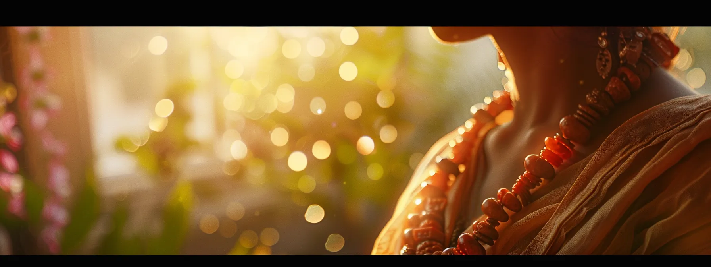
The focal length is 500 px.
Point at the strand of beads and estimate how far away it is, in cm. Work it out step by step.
Position in the image: (569, 134)
Opposite edges: (460, 253), (663, 35)
Apparent size = √((663 − 460)² + (253 − 35)²) = 298 px
Actual size ≈ 27.0 cm
Distance from the camera = focal length × actual size / apparent size = 500 × 27.0 / 298 = 45.3 cm
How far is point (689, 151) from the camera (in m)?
0.40
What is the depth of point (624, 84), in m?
0.45
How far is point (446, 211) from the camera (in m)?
0.52
